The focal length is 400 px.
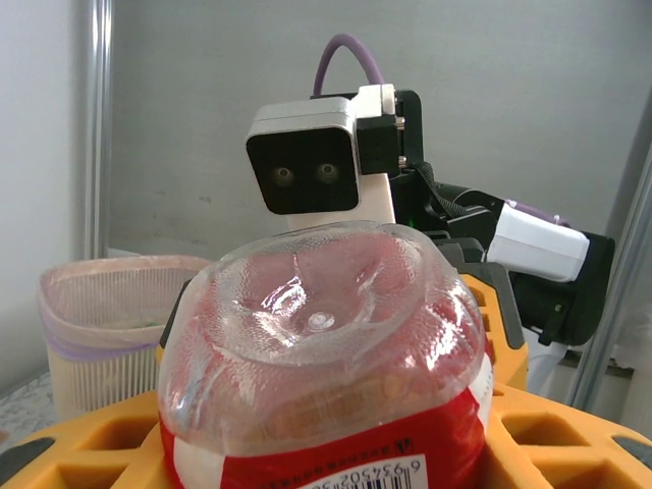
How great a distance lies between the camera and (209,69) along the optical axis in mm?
810

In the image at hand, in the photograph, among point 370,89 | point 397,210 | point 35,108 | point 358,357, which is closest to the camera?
point 358,357

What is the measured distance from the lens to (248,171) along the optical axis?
0.846 metres

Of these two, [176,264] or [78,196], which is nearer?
[176,264]

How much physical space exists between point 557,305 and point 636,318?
44.2 cm

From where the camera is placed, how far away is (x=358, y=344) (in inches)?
2.40

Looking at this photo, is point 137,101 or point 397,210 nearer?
point 397,210

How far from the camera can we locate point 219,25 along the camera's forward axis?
0.788 m

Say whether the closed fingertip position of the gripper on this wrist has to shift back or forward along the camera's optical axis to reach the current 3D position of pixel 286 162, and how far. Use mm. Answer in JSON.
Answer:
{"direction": "forward", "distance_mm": 67}

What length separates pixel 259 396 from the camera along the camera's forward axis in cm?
5.6

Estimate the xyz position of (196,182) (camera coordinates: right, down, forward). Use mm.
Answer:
(-273, -135, 872)

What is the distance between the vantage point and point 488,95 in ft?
2.390

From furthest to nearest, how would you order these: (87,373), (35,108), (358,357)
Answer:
(35,108) → (87,373) → (358,357)

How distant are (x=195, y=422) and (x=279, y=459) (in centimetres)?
1.4

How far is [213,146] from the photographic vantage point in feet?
2.775

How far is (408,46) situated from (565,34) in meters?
0.268

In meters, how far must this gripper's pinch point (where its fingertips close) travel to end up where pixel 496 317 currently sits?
0.076

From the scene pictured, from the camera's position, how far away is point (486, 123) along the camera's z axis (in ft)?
2.425

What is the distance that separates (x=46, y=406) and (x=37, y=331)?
195 mm

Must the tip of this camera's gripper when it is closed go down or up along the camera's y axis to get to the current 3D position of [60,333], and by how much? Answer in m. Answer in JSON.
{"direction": "down", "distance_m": 0.055}

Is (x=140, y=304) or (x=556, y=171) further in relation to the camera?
(x=556, y=171)

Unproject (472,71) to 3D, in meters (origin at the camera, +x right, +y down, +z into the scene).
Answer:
(0.274, -0.315, 0.725)

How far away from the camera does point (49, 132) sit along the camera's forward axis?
2.507ft

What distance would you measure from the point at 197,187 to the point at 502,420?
0.874m

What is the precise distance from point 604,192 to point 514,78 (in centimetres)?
26.4

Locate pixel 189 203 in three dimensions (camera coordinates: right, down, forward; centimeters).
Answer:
(-29.1, -9.2, 88.6)

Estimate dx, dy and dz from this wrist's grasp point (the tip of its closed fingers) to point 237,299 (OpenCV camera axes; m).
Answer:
(-0.017, -0.025, -0.021)
